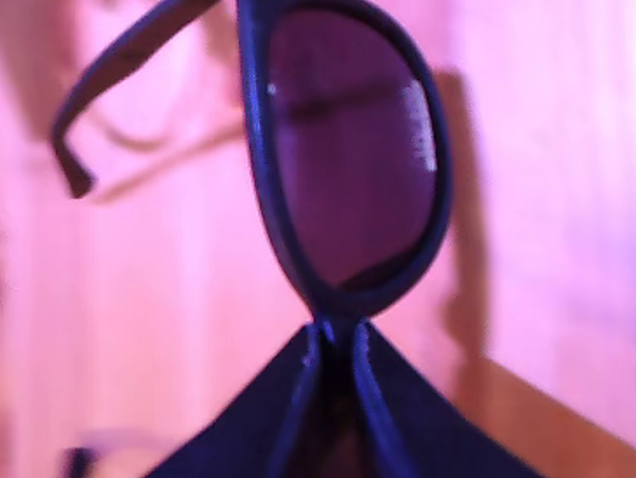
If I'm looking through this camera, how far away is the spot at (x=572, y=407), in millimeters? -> around 150 millimeters
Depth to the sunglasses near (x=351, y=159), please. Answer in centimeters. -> around 13.8 centimeters
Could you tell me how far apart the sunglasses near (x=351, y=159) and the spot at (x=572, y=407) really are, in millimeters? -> around 62 millimeters
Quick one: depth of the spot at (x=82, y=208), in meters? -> around 0.250 meters
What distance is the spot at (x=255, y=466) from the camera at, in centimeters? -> around 8.9 centimeters
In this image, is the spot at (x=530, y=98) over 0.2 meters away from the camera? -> no
